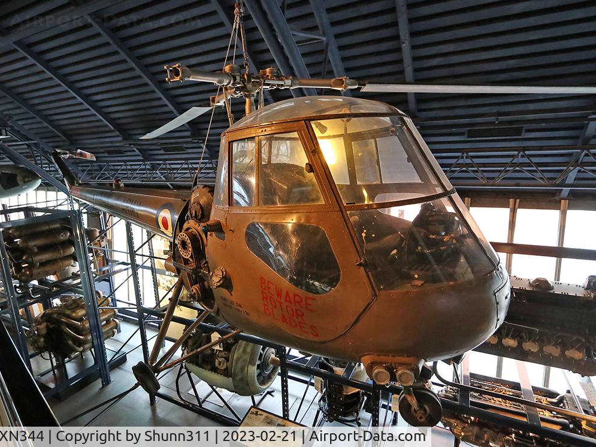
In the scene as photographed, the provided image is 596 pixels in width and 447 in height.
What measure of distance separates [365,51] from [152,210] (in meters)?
5.18

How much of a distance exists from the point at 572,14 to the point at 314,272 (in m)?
6.27

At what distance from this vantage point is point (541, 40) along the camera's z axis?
18.0 ft

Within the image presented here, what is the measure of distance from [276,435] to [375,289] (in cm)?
336

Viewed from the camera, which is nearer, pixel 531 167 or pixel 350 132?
pixel 350 132

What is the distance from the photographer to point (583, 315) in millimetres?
3467

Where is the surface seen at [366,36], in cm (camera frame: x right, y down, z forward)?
(136, -368, 621)

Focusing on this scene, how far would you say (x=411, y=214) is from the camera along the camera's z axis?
211 cm

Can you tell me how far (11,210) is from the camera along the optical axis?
6007 millimetres

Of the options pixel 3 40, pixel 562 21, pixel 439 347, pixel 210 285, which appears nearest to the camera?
pixel 439 347

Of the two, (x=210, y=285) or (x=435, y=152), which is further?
(x=435, y=152)

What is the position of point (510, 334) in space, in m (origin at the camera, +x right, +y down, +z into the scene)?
(2.55, 1.34, 3.80)

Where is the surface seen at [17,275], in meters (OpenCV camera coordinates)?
(-5.87, 1.08, 6.62)

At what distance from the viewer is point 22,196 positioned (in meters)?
21.3

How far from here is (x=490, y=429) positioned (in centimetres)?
434

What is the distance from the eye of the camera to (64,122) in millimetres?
11886

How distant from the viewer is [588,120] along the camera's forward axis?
19.7 ft

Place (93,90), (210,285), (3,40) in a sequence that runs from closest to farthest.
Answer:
(210,285)
(3,40)
(93,90)

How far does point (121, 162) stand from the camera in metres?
13.7

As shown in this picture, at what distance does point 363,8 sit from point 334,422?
784 cm

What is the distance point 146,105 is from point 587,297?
10.6 meters

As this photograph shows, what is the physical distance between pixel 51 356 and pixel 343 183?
909 centimetres

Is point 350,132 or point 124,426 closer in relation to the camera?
point 350,132
